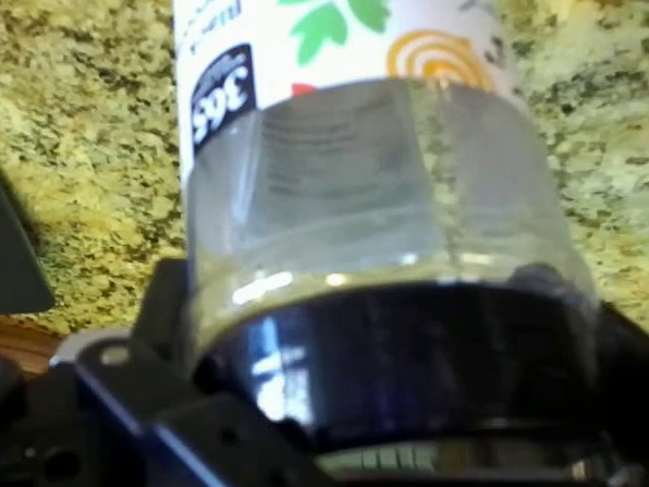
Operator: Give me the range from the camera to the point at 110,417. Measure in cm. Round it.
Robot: 10 cm
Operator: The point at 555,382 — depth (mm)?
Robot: 118 mm
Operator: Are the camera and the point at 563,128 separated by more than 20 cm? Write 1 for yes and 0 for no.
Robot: 1
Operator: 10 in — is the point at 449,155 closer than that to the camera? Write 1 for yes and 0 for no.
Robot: 1
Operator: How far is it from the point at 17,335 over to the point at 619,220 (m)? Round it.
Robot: 0.34 m
